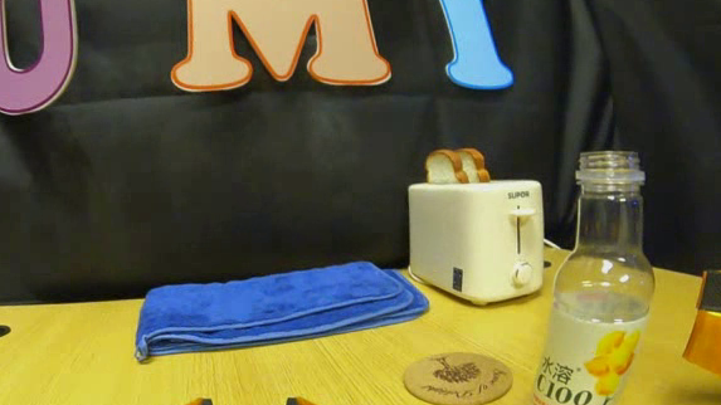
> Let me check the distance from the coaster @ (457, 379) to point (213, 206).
It's about 0.432 m.
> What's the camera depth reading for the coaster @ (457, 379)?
Estimated at 0.283 m.
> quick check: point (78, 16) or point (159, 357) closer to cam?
Point (159, 357) is closer to the camera.
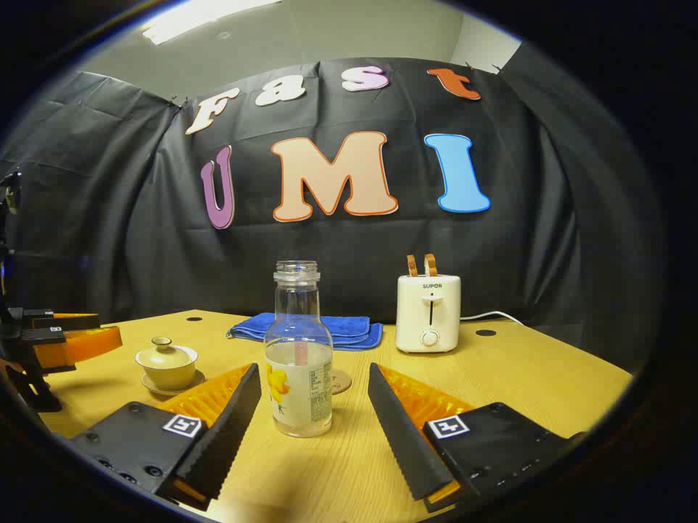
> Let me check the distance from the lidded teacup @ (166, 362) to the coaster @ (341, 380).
It's about 0.254 m.
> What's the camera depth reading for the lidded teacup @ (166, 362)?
Estimated at 0.204 m.
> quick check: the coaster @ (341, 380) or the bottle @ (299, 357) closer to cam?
The bottle is closer to the camera.
